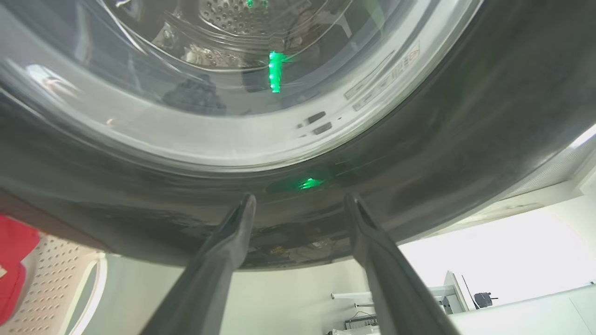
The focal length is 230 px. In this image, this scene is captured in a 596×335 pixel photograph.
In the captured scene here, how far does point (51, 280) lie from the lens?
0.921 ft
